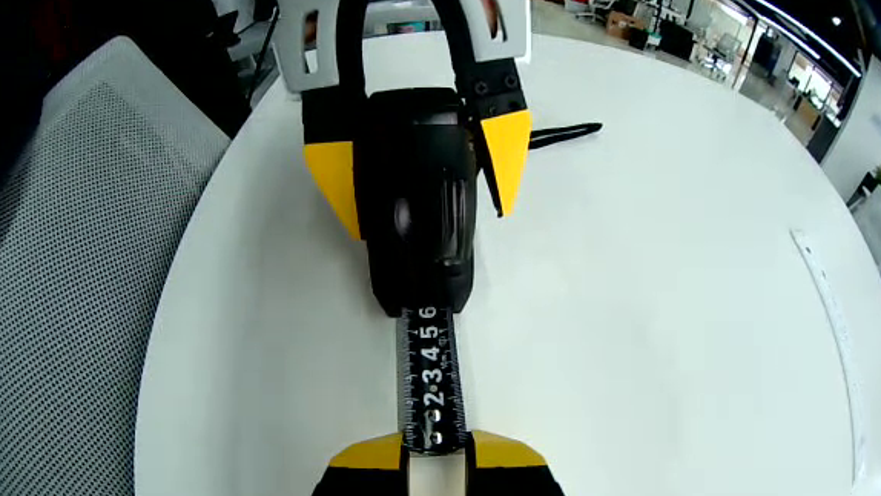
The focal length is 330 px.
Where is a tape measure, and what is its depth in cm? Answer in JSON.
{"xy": [436, 429], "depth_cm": 11.5}
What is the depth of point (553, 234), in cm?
17.7
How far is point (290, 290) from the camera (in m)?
0.162
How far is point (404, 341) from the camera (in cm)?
13.2
